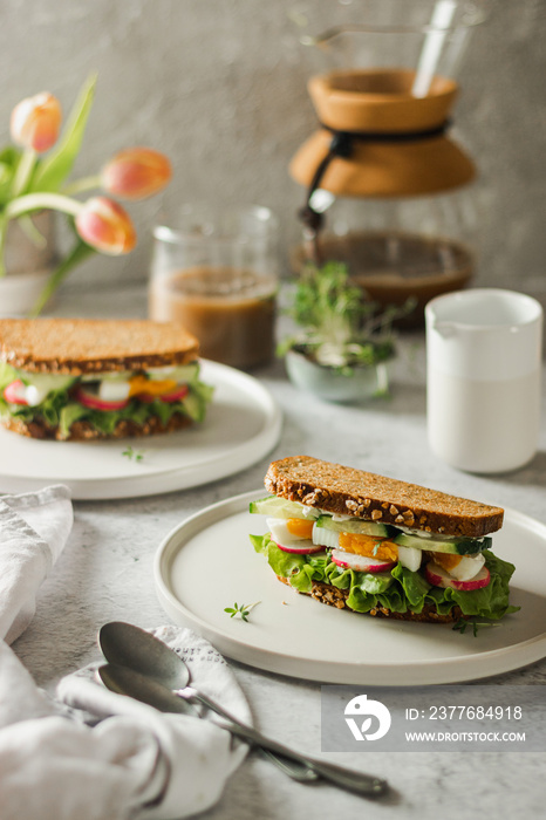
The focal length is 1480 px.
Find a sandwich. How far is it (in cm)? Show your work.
Pixel: (381, 545)
Endpoints: (250, 505), (507, 585)
Span in the image = √((507 − 250)² + (585 − 505)²) = 269 px
Actual span ≈ 12.5 cm
Distance from the camera = focal length × actual span / span in the image = 1480 × 12.5 / 269 = 68.8 cm
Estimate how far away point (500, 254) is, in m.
1.207
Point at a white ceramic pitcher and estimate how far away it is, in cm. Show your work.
Pixel: (484, 377)
Endpoints: (484, 288), (484, 471)
Span in the image = 471 − 288 = 183 px
Actual span ≈ 10.2 cm
Distance from the camera = focal length × actual span / span in the image = 1480 × 10.2 / 183 = 82.5 cm
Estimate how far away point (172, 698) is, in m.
0.633
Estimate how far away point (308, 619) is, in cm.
69.0
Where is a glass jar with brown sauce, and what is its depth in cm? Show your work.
Pixel: (219, 281)
Endpoints: (200, 206), (240, 367)
Span in the image = √((240 − 200)² + (367 − 206)²) = 166 px
Actual span ≈ 11.1 cm
Distance from the camera = focal length × actual span / span in the image = 1480 × 11.1 / 166 = 99.0 cm
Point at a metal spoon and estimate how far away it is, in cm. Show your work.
Pixel: (178, 677)
Endpoints: (99, 633), (377, 794)
Span in the image = √((377 − 99)² + (794 − 633)²) = 321 px
Actual span ≈ 14.2 cm
Distance from the camera = focal length × actual span / span in the image = 1480 × 14.2 / 321 = 65.5 cm
